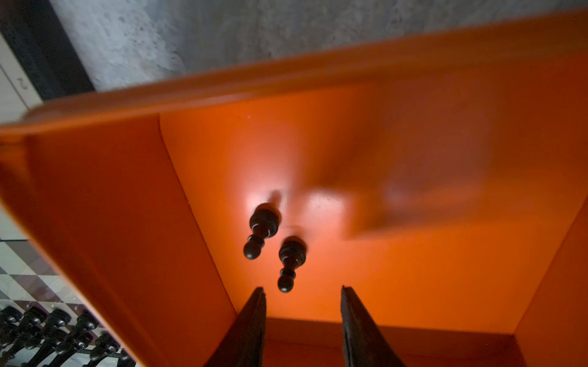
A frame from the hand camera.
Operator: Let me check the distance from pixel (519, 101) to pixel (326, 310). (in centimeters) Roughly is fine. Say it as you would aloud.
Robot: Fourteen centimetres.
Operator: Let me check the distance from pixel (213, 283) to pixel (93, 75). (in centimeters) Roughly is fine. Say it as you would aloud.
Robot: Twelve centimetres.
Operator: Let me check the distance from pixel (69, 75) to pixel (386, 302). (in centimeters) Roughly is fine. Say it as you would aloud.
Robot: Twenty centimetres.
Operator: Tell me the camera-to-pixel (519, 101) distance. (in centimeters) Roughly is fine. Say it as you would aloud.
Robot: Seven centimetres.
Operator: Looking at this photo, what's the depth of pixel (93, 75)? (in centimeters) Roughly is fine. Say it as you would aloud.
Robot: Ten centimetres.
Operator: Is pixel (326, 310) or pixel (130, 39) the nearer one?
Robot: Pixel (130, 39).
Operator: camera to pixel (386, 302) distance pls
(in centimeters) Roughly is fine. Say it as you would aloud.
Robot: Thirteen centimetres.
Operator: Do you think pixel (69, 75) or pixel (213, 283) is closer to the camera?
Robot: Pixel (69, 75).
